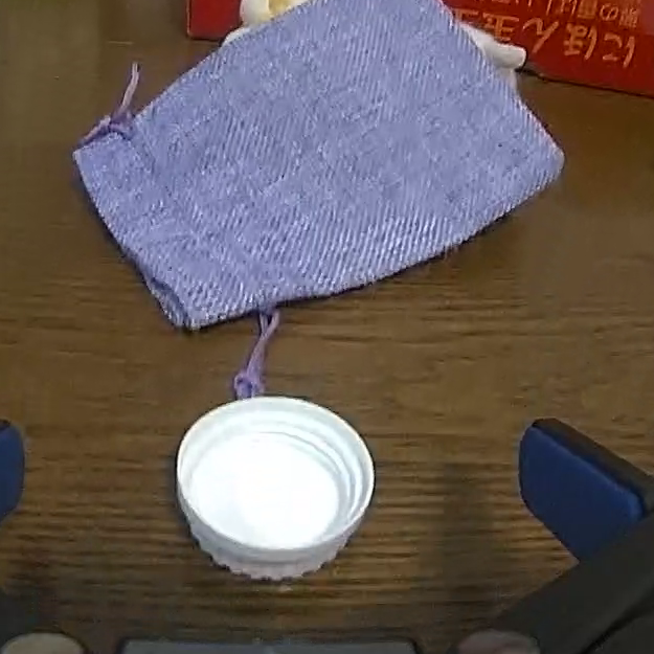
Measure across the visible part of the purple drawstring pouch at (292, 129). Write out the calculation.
Real size ≈ 9.5 cm
Opposite edges: (226, 39), (396, 272)
Apparent size = √((396 − 226)² + (272 − 39)²) = 288 px
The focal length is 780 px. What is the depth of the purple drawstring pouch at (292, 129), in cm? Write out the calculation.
Depth = focal length × real size ÷ apparent size = 780 × 9.5 ÷ 288 = 25.7 cm
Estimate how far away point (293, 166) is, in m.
0.251
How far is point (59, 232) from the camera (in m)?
0.251
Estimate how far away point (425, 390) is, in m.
0.201
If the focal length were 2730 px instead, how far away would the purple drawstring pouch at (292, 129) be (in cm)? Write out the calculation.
Depth = focal length × real size ÷ apparent size = 2730 × 9.5 ÷ 288 = 90.1 cm
